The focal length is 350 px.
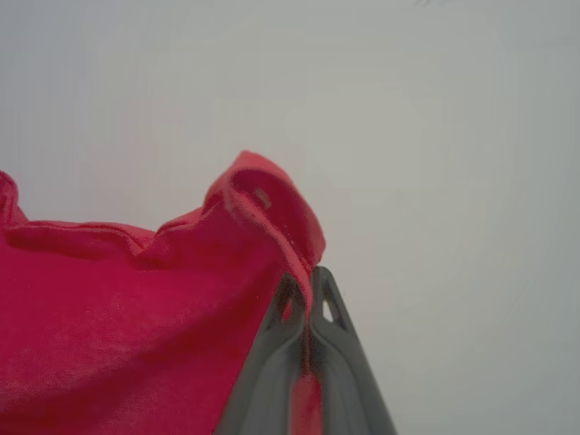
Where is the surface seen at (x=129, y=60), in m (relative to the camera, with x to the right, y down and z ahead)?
(-0.192, -0.187, 0.436)

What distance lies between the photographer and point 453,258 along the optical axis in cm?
36.4

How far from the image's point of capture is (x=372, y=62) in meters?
0.376

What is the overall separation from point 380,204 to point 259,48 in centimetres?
22.1

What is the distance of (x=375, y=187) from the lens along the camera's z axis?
376 millimetres

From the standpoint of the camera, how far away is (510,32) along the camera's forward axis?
0.343 meters

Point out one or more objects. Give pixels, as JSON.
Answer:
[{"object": "bright red garment", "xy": [30, 315]}]

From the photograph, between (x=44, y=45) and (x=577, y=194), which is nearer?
(x=577, y=194)

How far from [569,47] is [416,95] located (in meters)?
0.148

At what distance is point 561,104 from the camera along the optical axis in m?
0.327

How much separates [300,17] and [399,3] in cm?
10.6

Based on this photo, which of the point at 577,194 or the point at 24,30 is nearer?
the point at 577,194

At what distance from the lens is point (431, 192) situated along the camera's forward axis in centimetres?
36.4

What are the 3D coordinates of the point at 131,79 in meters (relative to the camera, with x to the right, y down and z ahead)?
(-0.190, -0.166, 0.439)

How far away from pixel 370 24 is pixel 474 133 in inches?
6.30

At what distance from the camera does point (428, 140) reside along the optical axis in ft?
1.182

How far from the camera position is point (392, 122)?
1.207ft
